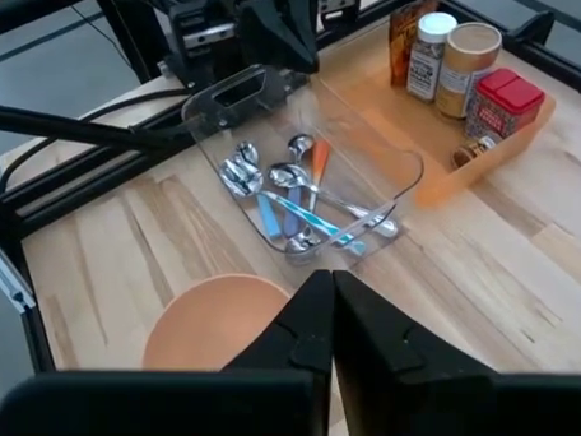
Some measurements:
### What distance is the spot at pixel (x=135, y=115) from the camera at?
64.1 cm

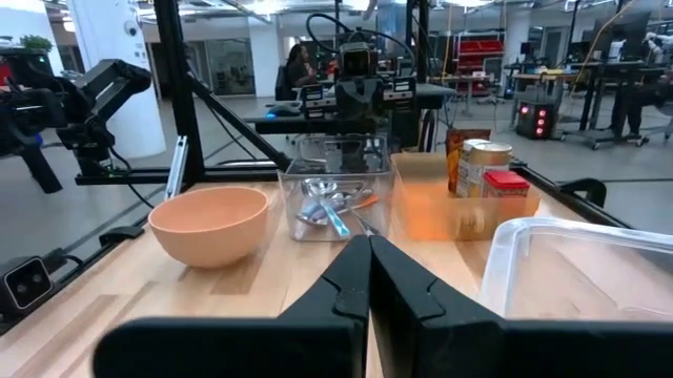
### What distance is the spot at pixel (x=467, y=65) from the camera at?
442.9 cm

